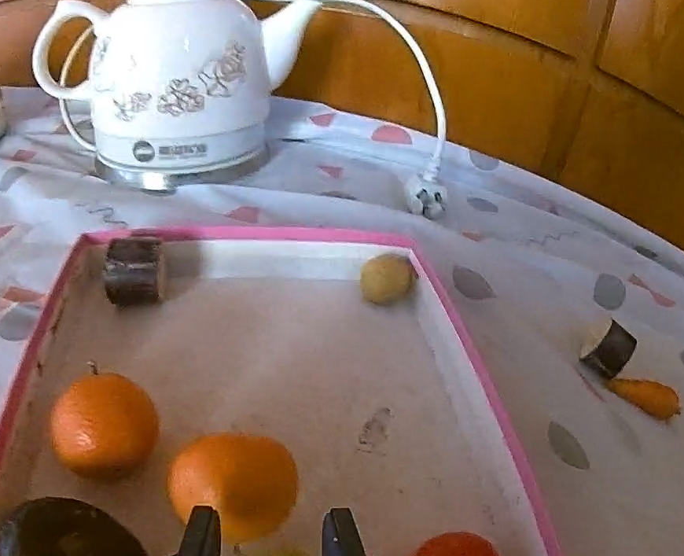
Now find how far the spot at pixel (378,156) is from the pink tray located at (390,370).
Looks like 11.0 in.
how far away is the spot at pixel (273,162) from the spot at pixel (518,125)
That's roughly 9.8 in.
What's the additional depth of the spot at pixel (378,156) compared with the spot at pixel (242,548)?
It's 12.4 in deeper.
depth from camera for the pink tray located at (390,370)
Estimated at 8.8 in.
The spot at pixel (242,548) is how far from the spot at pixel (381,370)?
My estimate is 4.3 in.
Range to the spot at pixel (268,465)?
Looks like 5.3 in.
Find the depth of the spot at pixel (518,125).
Estimated at 18.0 in.
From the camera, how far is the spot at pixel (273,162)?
Maybe 16.4 in.
